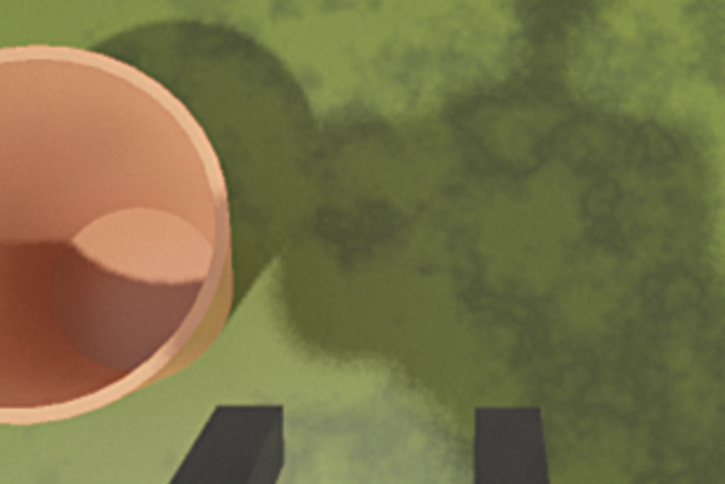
Query: Relative to the gripper's current aim, how far over and up or down is point (683, 461)?
Result: 82mm to the right, 89mm down
Query: Does pointing the jaws straight at point (671, 433) require an upward or a downward shift in the gripper camera image?
Result: down
Query: What lateral correction lines the TCP up with the cup?
Result: 115mm to the left
Query: Relative to the hand, does point (671, 433) fall on the left or right?
Result: right
Query: Give the along-axis distance from the fingertip plane to the cup.
Result: 155mm
Query: If the gripper moves 300mm in the direction it points, is it still short of point (671, 433), or not? Yes or no?
Result: no
Query: If the end effector travels 80mm straight along where it's pointed, does it stop short of point (683, 461)? Yes or no?
Result: yes
